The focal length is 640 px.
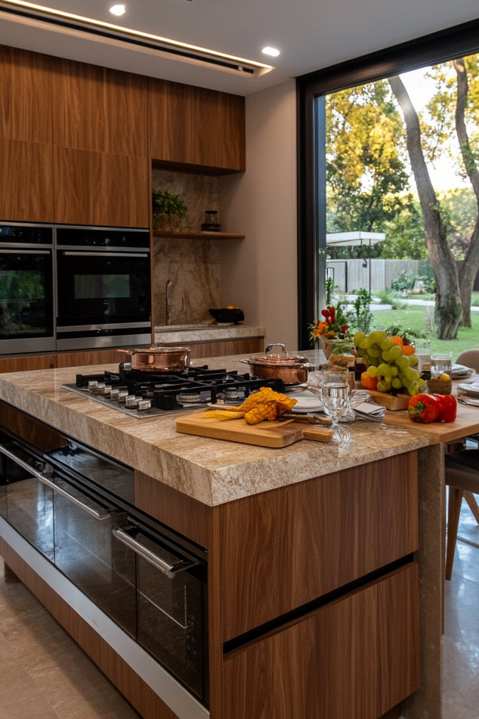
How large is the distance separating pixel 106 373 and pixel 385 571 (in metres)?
1.11

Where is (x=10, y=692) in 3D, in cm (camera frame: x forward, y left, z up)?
(200, 69, -99)

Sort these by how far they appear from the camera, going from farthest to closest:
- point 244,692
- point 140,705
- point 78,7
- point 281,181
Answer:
1. point 281,181
2. point 78,7
3. point 140,705
4. point 244,692

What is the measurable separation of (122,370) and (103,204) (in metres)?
2.25

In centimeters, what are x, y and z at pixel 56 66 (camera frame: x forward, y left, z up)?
(388, 116, 185)

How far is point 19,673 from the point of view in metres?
2.10

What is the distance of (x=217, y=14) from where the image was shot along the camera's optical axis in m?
3.27

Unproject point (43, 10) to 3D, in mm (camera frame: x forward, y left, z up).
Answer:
(3262, 1051, 1865)

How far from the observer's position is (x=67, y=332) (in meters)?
4.02

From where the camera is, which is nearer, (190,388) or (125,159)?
(190,388)

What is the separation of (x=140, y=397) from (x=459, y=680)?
130 cm

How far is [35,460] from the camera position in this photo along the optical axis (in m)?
2.22

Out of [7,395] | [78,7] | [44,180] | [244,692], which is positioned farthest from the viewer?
[44,180]

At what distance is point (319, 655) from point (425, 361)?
1.19m

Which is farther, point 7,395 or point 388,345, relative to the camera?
point 7,395

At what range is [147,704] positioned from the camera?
5.42ft

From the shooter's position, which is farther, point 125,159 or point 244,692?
point 125,159

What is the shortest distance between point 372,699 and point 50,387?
1344 mm

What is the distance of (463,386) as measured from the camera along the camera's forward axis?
229 cm

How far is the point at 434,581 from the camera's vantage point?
1.75m

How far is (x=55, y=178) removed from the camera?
12.7 ft

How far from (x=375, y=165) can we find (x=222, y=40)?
1261 millimetres

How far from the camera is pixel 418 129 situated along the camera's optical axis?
381cm
